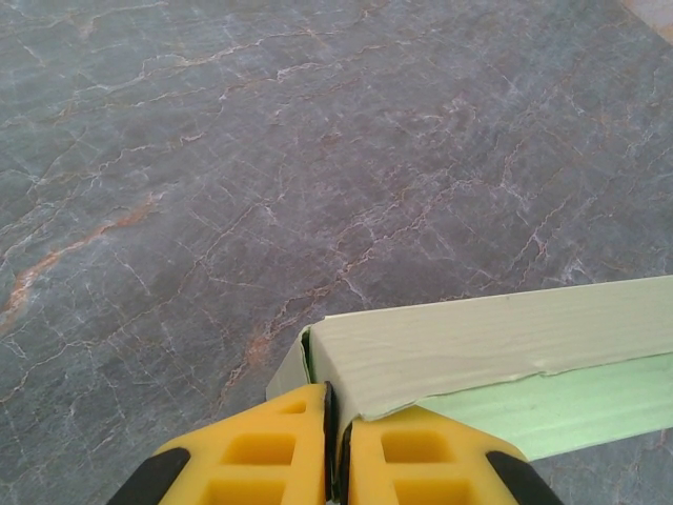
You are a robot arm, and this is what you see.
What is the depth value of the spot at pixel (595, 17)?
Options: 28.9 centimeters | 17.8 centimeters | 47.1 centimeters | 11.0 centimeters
47.1 centimeters

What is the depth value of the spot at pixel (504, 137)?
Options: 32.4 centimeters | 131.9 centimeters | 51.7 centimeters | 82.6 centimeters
32.4 centimeters

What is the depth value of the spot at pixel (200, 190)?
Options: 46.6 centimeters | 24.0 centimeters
24.0 centimeters

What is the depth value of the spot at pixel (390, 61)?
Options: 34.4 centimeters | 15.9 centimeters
34.4 centimeters

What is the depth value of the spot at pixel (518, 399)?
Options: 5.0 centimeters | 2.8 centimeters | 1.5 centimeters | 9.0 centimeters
9.0 centimeters

